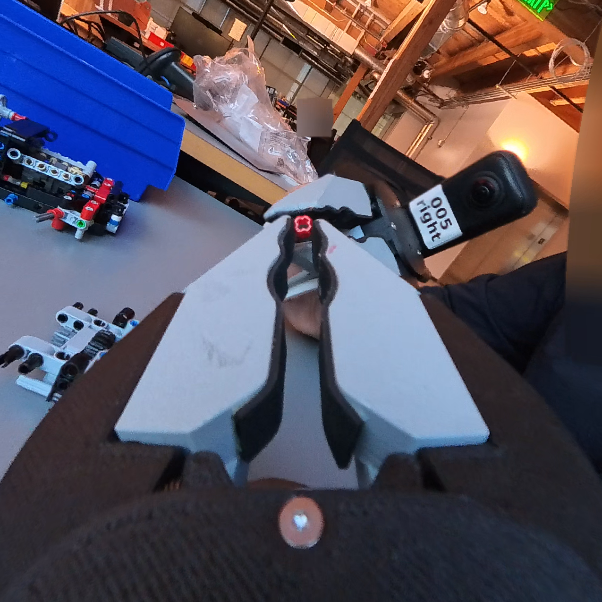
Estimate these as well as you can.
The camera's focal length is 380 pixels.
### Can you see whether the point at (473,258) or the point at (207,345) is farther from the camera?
The point at (473,258)

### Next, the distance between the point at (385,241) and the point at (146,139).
26.1 centimetres

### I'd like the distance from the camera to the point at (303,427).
24.9 centimetres

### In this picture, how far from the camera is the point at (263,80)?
69.1 centimetres

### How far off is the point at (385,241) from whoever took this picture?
24.5 centimetres

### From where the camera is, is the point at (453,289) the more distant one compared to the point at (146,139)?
Yes

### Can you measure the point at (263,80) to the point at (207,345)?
75.2 centimetres

